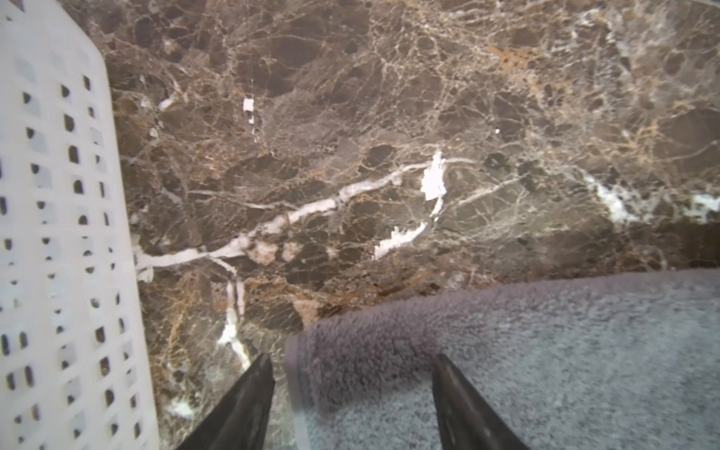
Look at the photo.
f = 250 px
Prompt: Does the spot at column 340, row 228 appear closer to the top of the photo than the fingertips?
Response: yes

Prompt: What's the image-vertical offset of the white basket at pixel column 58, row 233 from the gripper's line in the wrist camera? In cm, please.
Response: up 4.2 centimeters

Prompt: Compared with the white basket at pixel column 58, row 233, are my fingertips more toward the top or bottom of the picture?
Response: bottom

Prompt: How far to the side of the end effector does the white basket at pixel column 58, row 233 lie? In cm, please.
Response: left 10.9 centimeters

